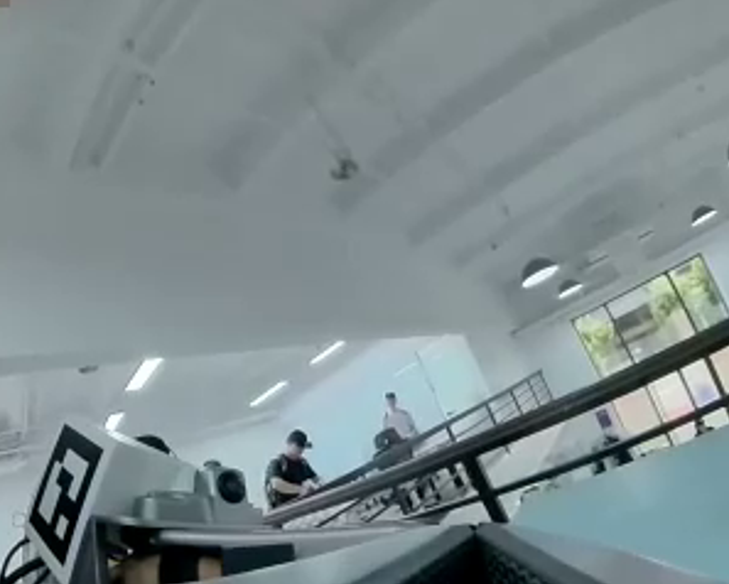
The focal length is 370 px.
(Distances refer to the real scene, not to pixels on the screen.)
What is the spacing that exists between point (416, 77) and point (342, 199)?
1613 millimetres

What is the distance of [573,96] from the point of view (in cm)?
362.7

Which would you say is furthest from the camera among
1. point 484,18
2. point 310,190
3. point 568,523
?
point 310,190

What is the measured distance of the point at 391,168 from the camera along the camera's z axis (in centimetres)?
413.1

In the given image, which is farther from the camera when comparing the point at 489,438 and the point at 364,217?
the point at 364,217

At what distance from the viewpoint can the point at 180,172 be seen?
10.561ft

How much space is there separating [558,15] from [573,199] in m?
3.297

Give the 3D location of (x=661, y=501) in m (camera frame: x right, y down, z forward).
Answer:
(0.662, 0.485, 0.584)

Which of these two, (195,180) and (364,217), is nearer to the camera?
(195,180)

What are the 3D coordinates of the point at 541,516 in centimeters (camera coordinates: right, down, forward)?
(49.6, 67.2, 88.9)

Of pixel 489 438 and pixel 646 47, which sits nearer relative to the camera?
pixel 489 438

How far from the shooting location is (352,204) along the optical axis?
4489 mm

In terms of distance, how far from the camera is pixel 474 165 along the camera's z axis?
4.415 m

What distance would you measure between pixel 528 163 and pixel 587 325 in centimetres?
395.0

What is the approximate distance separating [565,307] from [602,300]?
2.635 ft

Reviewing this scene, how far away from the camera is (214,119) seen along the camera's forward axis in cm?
289.5

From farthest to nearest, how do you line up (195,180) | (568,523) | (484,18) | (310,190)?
(310,190), (195,180), (484,18), (568,523)

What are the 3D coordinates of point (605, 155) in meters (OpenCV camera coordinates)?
(3.411, -2.168, 4.643)

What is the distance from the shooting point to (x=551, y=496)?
100.4 centimetres

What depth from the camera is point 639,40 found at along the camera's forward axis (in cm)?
293.2

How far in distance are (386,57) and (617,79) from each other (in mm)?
2788

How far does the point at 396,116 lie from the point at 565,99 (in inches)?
78.95

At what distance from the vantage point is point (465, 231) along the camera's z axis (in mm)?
5521
